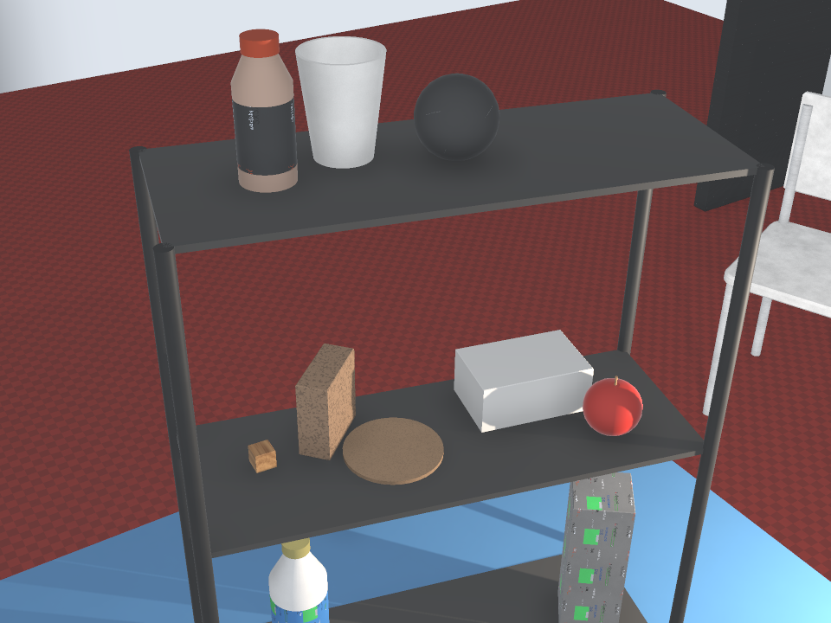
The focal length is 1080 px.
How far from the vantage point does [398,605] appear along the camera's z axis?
1.31 metres

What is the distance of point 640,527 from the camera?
56.55 inches

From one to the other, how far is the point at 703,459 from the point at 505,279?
2.69 metres

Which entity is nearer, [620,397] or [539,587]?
[620,397]

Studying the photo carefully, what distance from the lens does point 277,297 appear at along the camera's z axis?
365.1cm

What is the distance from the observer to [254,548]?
37.99 inches

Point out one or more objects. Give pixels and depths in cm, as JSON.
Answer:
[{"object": "bottle", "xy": [264, 115], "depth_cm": 83.6}, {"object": "cup", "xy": [342, 97], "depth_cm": 87.1}]

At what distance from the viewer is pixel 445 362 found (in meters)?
3.33

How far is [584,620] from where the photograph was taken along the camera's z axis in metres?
1.26

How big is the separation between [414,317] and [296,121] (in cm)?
177.7

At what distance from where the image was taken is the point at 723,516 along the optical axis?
1457 mm

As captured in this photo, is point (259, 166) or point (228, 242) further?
point (259, 166)

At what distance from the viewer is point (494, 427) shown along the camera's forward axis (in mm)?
1102

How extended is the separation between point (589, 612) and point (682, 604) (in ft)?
0.37

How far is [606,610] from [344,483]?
400 mm

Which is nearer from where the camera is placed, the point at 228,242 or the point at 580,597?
the point at 228,242

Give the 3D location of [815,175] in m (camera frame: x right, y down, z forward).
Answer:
(1.120, -0.381, 3.030)

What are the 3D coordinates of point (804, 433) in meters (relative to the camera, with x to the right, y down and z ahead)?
(1.096, 0.342, 3.050)
